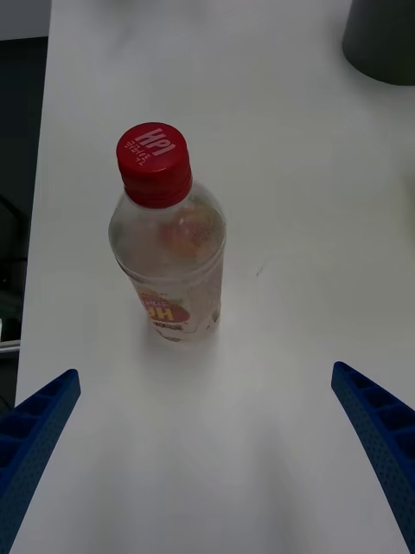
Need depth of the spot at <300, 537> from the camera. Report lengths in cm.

25.2 cm

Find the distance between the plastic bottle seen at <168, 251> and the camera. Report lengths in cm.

17.1 cm

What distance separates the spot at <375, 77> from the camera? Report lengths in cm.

46.5 cm

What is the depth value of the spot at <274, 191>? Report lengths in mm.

389 mm

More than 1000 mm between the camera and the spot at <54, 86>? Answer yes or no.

no

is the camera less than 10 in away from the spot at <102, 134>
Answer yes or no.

no

